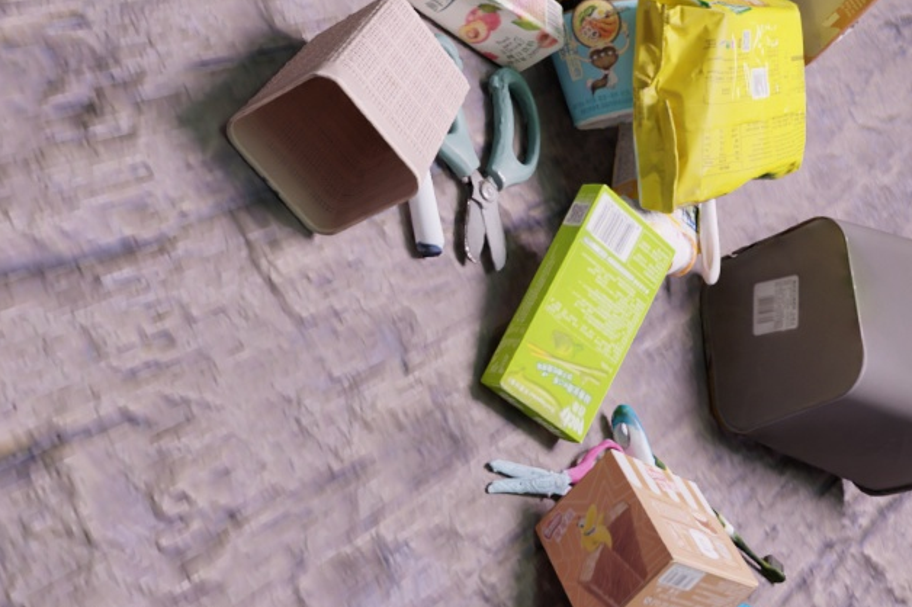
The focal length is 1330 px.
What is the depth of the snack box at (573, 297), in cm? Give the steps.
Edge pixels: (654, 213), (532, 419)
Actual size parallel to the image plane: about 16.2 cm
Size in pixels = sqrt((654 - 532)^2 + (419 - 213)^2) = 239 px
Distance from the camera = focal length * actual size / size in pixels = 1330 * 16.2 / 239 = 90.2 cm
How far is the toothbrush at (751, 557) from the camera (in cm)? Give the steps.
Edge pixels: (652, 463), (786, 579)
Actual size parallel to the image plane: about 13.6 cm
Size in pixels = sqrt((786 - 652)^2 + (579 - 463)^2) = 177 px
Distance from the camera = focal length * actual size / size in pixels = 1330 * 13.6 / 177 = 102.2 cm
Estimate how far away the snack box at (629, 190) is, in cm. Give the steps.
Edge pixels: (617, 138), (694, 241)
Actual size parallel to the image plane: about 10.5 cm
Size in pixels = sqrt((694 - 617)^2 + (241 - 138)^2) = 129 px
Distance from the camera = focal length * actual size / size in pixels = 1330 * 10.5 / 129 = 108.3 cm
